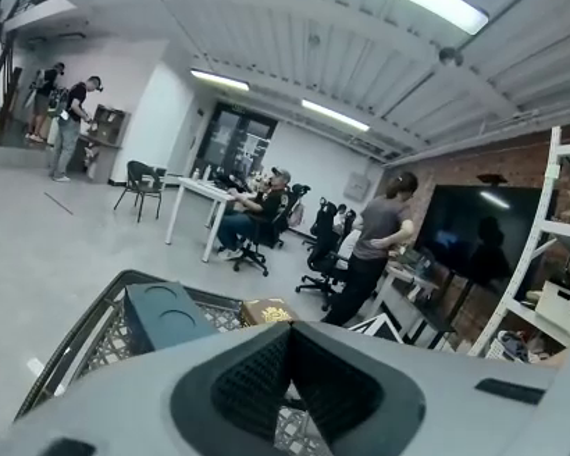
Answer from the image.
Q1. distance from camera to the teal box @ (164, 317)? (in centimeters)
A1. 40.8 cm.

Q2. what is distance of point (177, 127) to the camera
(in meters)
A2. 4.177 m.

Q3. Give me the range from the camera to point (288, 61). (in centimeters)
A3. 270.6 cm.

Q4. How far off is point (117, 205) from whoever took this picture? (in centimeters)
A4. 240.1 cm.

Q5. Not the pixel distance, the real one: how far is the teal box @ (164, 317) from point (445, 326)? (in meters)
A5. 1.782 m.

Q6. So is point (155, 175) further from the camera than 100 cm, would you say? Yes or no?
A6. Yes.

